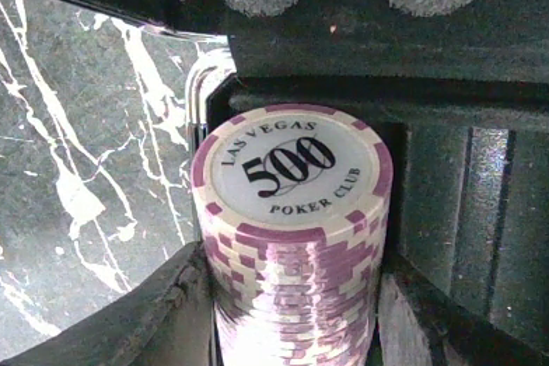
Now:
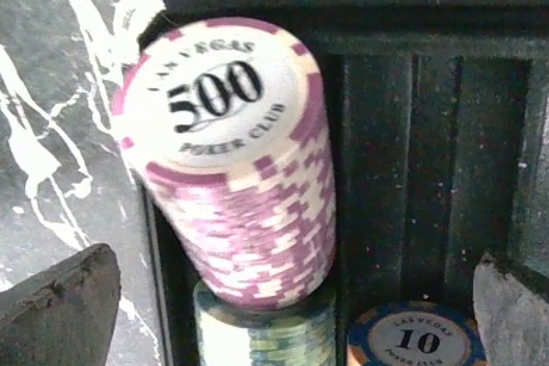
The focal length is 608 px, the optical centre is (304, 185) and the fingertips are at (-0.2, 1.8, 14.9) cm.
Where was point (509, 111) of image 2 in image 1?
out of view
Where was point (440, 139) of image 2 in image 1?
[491, 199]
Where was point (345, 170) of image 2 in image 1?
[400, 226]
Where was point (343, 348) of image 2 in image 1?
out of view
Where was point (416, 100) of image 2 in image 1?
[470, 161]
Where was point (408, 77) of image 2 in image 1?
[463, 140]
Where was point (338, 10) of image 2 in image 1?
[409, 82]
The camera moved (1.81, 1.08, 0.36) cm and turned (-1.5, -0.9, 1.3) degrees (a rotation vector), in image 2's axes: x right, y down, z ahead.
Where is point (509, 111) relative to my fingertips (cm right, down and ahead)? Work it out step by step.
Match in image 1: out of view, so can't triangulate
Estimated depth ≈ 15.4 cm
Right of the camera = (x - centre x) * depth / focal length = (509 - 304) * 15.4 / 608 = 5.2 cm
Down from the camera = (y - centre y) * depth / focal length = (111 - 185) * 15.4 / 608 = -1.9 cm
From the fingertips = (right, down, depth) - fingertips = (5.2, -1.9, 15.4) - (-0.2, 1.8, 14.9) = (5.4, -3.7, 0.5) cm
Would closing now pinch that exact spot? no
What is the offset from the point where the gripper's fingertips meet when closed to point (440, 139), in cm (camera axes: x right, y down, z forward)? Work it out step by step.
Match in image 1: (491, 199)
Lens distortion: small
Without the rotation = (491, 199) rotated by (1.5, 0.9, -1.3) degrees = (502, 179)
Disparity in x = 502 - 440 = 62 px
Pixels from centre = 502 - 304 = 198 px
Depth = (focal length * move right - pixels from centre * move ahead) / disparity = (608 * 1.81 - 198 * 0.36) / 62 = (1100.48 - 71.28) / 62 = 1029.2 / 62 = 16.6 cm
Right of the camera = (x - centre x) * depth / focal length = (440 - 304) * 16.6 / 608 = 3.7 cm
Down from the camera = (y - centre y) * depth / focal length = (139 - 185) * 16.6 / 608 = -1.3 cm
From the fingertips = (right, down, depth) - fingertips = (3.7, -1.3, 16.6) - (-0.2, 1.8, 14.9) = (3.9, -3.1, 1.7) cm
Would closing now pinch that exact spot? no
